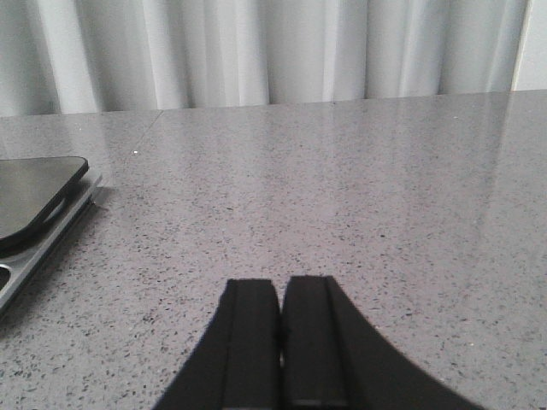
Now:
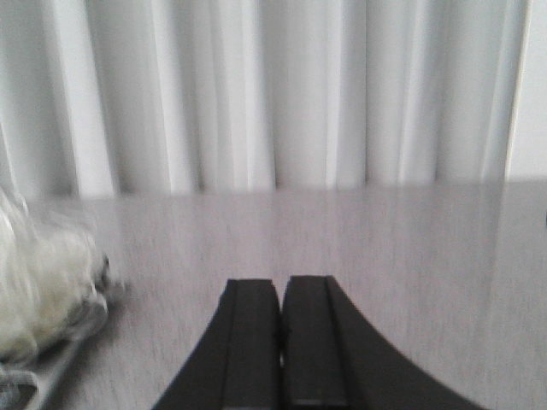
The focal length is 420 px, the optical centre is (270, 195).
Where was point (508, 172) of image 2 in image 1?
[516, 83]
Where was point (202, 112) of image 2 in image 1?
[188, 14]
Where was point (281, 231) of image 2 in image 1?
[275, 140]
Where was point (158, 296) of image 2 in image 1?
[144, 199]
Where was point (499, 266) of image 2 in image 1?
[504, 168]
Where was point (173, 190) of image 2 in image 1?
[159, 103]
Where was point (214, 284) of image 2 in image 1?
[202, 187]
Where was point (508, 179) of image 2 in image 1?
[514, 89]
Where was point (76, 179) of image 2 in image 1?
[55, 92]
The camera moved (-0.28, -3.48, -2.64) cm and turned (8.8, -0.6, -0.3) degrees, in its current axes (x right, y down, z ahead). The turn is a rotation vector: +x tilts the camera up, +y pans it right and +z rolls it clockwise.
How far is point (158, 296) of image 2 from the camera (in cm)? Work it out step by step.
Match in image 1: (144, 199)
Lens distortion: small
Without the rotation = (144, 199) rotated by (-8.8, 0.6, 0.3) degrees = (147, 263)
Shift in y = 263 − 296 = -33 px
Pixels from centre = 263 − 195 = 68 px
Depth = (focal length × move down − pixels from centre × move ahead) / shift = (420 × (-3.48) − 68 × (-2.64)) / (-33) = (-1461.6 − (-179.52)) / (-33) = -1282.08 / (-33) = 38.9 cm
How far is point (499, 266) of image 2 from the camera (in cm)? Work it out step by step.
Match in image 1: (504, 168)
Lens distortion: small
Without the rotation = (504, 168) rotated by (-8.8, 0.6, 0.3) degrees = (510, 234)
Shift in y = 234 − 266 = -32 px
Pixels from centre = 234 − 195 = 39 px
Depth = (focal length × move down − pixels from centre × move ahead) / shift = (420 × (-3.48) − 39 × (-2.64)) / (-32) = (-1461.6 − (-102.96)) / (-32) = -1358.64 / (-32) = 42.5 cm
